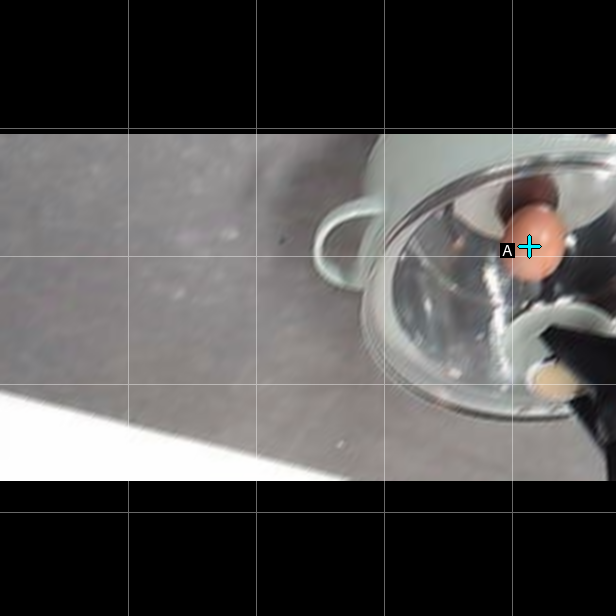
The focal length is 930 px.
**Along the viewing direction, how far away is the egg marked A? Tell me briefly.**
Around 62.1 cm.

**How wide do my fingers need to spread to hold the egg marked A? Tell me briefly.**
About 4.3 cm across.

